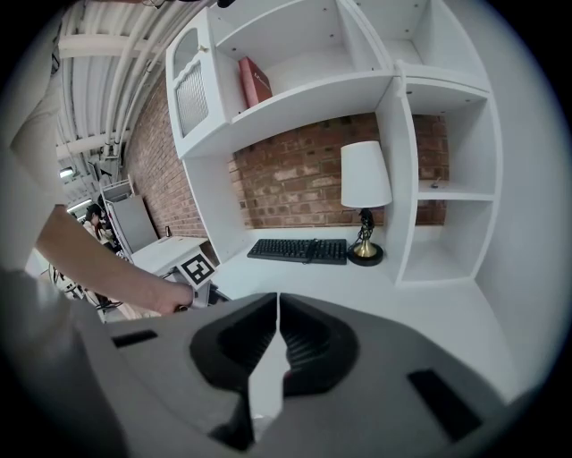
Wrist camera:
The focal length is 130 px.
> Range to point (235, 247)?
a: 114.2 cm b: 42.9 cm c: 70.0 cm d: 186.2 cm
c: 70.0 cm
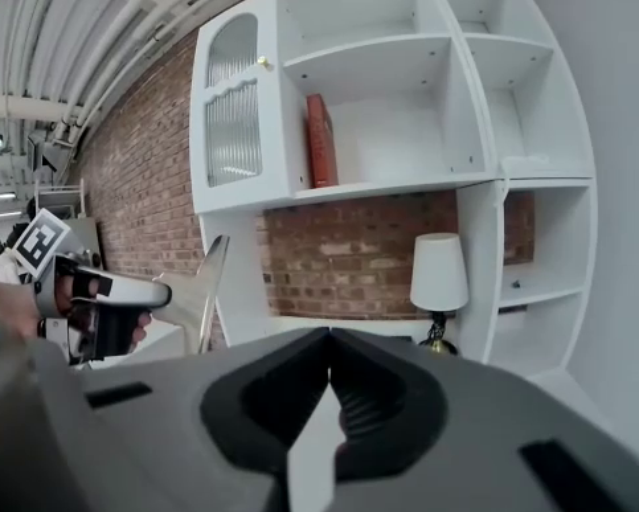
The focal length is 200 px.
> Range to point (439, 338)?
a: 78.9 cm b: 50.9 cm
b: 50.9 cm
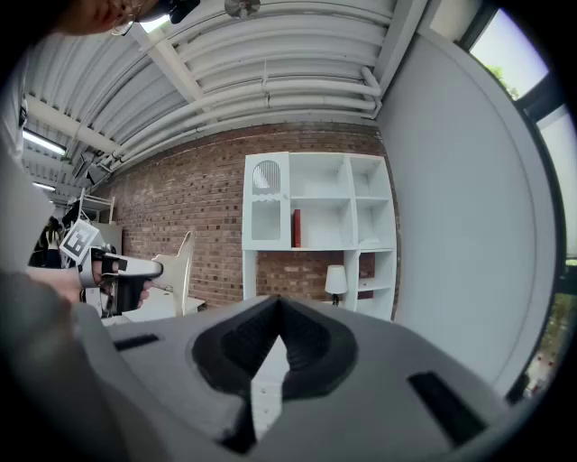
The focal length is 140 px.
> Range to point (324, 179)?
a: 105.1 cm b: 49.0 cm
a: 105.1 cm
